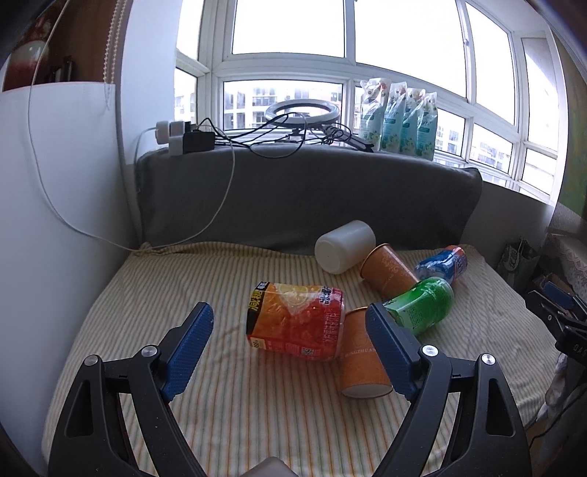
Q1. Determine whether the white cup at (345, 246) is narrower than 3 centimeters.
A1. no

Q2. What distance separates the red-orange bottle from the camera (centimeters)? Just the number.
A2. 20.9

Q3. Who's farther from the camera here, the orange paper cup at (361, 361) or the white cup at (345, 246)?
A3. white cup

Q4. Depth reading at the striped cloth (centimeters)? Just the number.
A4. 32.5

